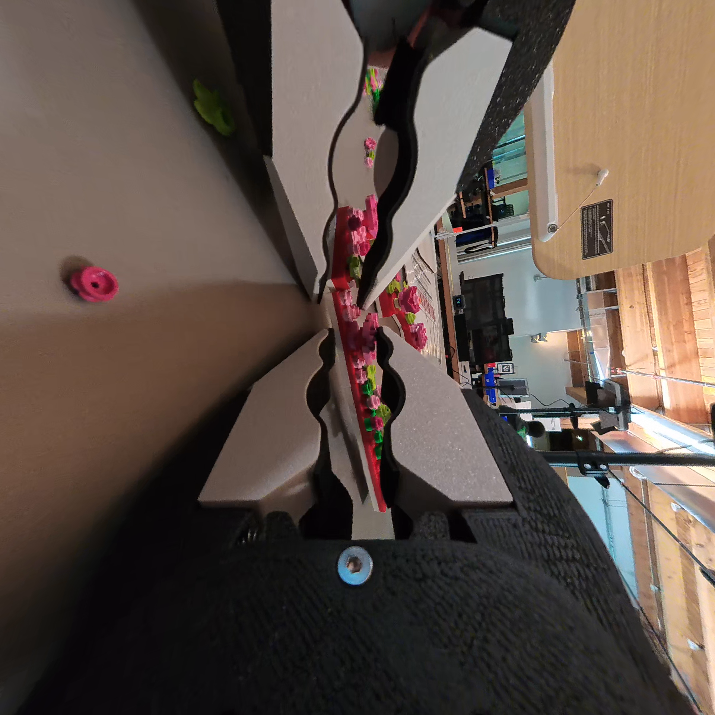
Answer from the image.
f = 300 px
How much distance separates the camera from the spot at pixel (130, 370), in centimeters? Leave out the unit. 7.2
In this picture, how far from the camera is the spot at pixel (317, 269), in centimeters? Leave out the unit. 12.5
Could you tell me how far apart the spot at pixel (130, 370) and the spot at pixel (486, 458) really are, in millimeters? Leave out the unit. 89
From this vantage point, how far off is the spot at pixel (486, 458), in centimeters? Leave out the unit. 7.3
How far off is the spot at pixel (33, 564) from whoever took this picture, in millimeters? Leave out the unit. 54
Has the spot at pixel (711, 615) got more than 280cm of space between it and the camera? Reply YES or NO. YES
